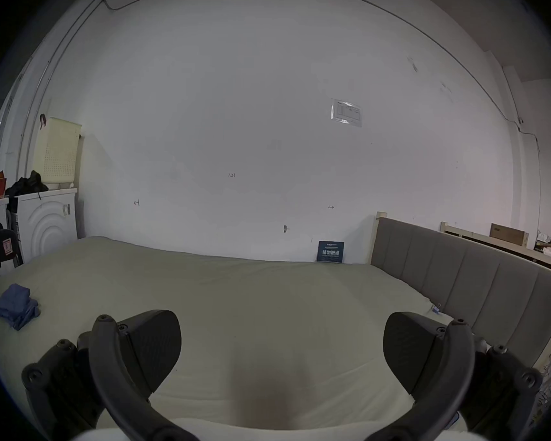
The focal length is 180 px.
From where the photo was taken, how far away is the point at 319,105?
976 mm

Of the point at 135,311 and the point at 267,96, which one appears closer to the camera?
the point at 135,311

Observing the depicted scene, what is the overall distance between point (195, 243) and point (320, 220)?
0.78 m

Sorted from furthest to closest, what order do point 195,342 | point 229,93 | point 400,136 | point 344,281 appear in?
point 400,136 → point 229,93 → point 344,281 → point 195,342

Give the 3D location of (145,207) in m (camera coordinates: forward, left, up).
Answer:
(0.978, 0.825, 0.082)

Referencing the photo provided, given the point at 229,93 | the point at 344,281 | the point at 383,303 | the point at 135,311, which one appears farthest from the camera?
the point at 229,93

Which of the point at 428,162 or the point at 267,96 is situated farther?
the point at 428,162

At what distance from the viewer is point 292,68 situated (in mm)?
914

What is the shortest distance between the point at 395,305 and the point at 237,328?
56.6 centimetres

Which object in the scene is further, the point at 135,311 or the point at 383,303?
the point at 383,303

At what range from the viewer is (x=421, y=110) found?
3.361ft

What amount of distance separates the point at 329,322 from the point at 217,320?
0.34m

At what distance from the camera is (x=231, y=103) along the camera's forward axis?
0.93 metres

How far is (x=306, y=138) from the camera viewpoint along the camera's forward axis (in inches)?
39.59

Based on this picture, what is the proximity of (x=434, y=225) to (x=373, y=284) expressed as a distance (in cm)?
108.0

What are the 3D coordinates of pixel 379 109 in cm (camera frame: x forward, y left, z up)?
(100.6, -72.7, 79.5)

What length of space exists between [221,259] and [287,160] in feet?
2.19

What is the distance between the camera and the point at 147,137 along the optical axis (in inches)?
35.65

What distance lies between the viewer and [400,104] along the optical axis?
1007mm

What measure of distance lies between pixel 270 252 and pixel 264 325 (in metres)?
0.63

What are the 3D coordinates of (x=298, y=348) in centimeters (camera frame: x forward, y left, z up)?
(39.1, -5.5, -32.6)

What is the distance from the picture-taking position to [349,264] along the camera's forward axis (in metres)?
1.03

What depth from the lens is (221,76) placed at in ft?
2.91
